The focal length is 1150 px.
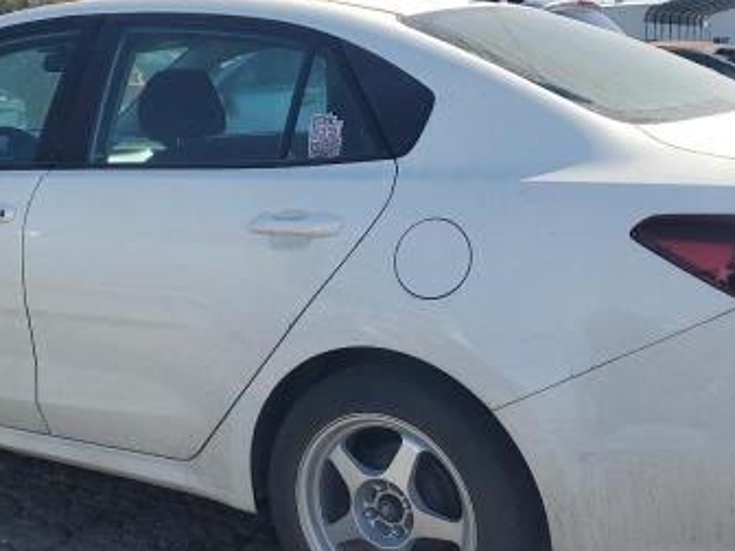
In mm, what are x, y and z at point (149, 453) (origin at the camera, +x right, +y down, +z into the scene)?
(-629, 515, 3279)

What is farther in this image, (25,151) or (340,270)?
(25,151)

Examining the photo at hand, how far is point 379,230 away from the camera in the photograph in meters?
2.80

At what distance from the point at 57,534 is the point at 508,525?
167cm

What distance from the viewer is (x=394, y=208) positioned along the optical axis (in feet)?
9.17

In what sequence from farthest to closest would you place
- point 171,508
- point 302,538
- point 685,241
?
1. point 171,508
2. point 302,538
3. point 685,241

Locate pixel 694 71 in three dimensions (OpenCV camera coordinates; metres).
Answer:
(0.99, -0.62, 3.59)

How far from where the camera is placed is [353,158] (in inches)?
115

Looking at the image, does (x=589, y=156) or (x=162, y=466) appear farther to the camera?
(x=162, y=466)

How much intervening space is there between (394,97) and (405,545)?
3.74 ft

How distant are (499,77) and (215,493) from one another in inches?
53.6

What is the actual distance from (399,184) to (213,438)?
2.91 ft

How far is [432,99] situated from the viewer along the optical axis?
289 centimetres

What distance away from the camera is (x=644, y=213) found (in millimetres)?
2534

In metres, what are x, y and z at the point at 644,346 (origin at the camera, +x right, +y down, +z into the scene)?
(0.59, 0.15, 2.50)

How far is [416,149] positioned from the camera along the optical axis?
2847mm

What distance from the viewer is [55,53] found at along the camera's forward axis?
140 inches

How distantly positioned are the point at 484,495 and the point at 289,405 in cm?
61

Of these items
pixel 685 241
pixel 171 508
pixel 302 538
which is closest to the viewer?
pixel 685 241

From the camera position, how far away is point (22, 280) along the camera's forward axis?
3354 millimetres

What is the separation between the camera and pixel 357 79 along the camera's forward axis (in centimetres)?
300

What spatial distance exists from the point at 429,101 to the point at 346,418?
2.67 feet
